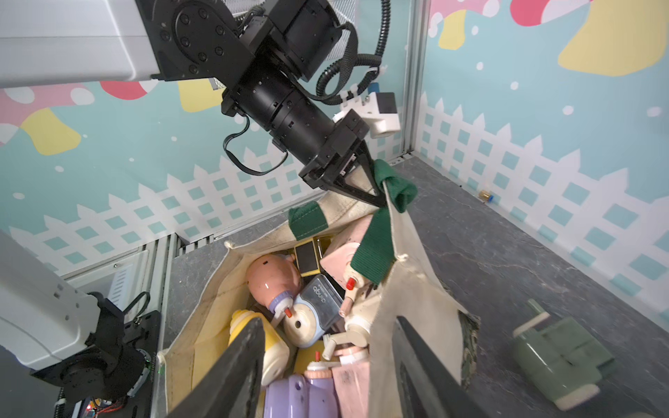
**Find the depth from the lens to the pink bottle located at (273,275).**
31.4 centimeters

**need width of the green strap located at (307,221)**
3.8 centimeters

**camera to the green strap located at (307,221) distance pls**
25.1 centimeters

